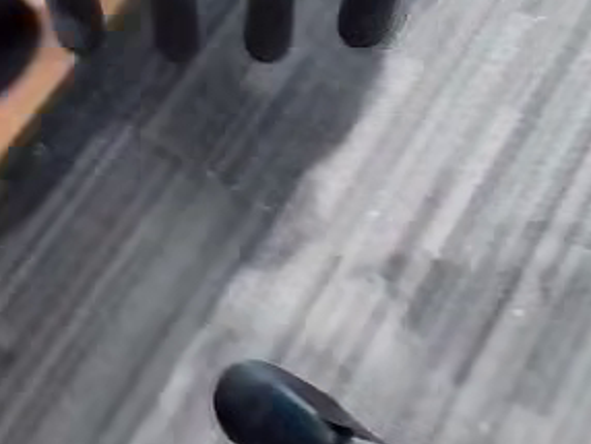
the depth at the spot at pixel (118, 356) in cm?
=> ~55.0 cm
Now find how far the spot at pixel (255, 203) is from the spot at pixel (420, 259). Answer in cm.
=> ~15.3 cm
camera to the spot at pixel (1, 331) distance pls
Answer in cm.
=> ~55.7 cm
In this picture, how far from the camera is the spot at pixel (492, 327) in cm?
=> ~55.3 cm
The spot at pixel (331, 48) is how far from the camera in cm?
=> ~62.5 cm
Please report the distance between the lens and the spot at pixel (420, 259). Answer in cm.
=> ~56.9 cm
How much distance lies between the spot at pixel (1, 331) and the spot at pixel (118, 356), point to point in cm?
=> ~10.8 cm
